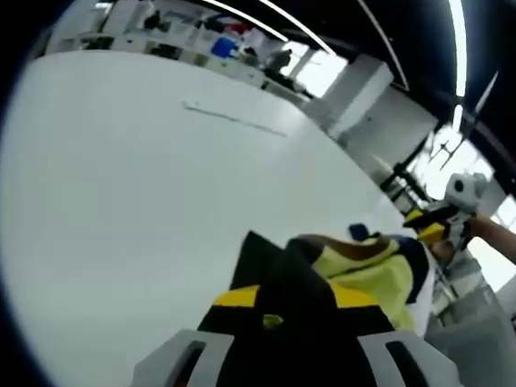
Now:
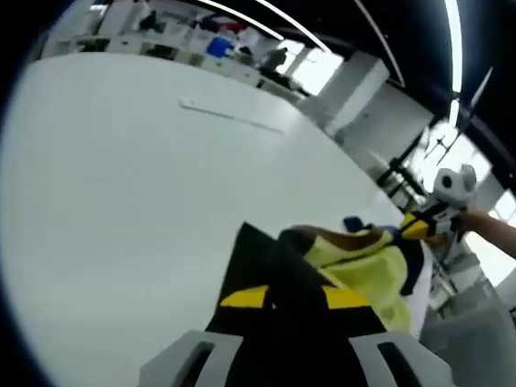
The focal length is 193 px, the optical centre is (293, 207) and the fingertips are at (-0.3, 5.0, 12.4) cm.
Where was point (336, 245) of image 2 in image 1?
[343, 255]
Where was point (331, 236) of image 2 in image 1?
[338, 246]
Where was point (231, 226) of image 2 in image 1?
[236, 233]
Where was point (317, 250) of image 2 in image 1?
[325, 260]
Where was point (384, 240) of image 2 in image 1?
[391, 249]
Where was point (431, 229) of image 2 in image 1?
[446, 231]
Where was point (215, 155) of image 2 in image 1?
[218, 159]
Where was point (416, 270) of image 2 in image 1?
[421, 278]
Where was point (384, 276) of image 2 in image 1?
[390, 287]
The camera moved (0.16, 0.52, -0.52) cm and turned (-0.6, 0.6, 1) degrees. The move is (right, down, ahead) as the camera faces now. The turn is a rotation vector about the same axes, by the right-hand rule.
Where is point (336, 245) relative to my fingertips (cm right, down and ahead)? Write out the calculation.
In image 1: (343, 255)
Lens distortion: small
Without the rotation = (343, 255) rotated by (0.6, -0.6, -1) degrees = (342, 252)
Disparity in y = 252 - 245 = 7 px, too small to triangulate
Depth ≈ 18.5 cm
Right of the camera = (x - centre x) * depth / focal length = (336 - 293) * 18.5 / 193 = 4.1 cm
Down from the camera = (y - centre y) * depth / focal length = (245 - 207) * 18.5 / 193 = 3.6 cm
Offset = (right, down, depth) - fingertips = (4.1, 3.6, 18.5) - (-0.3, 5.0, 12.4) = (4.4, -1.4, 6.1) cm
If I closed now, would that point be between the fingertips? no
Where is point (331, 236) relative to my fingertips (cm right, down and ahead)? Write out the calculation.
In image 1: (338, 246)
Lens distortion: small
Without the rotation = (338, 246) rotated by (0.6, -0.6, -1) degrees = (336, 243)
Disparity in y = 243 - 236 = 7 px, too small to triangulate
Depth ≈ 18.6 cm
Right of the camera = (x - centre x) * depth / focal length = (331 - 293) * 18.6 / 193 = 3.7 cm
Down from the camera = (y - centre y) * depth / focal length = (236 - 207) * 18.6 / 193 = 2.8 cm
Offset = (right, down, depth) - fingertips = (3.7, 2.8, 18.6) - (-0.3, 5.0, 12.4) = (4.0, -2.2, 6.2) cm
If I closed now, would that point be between the fingertips? no
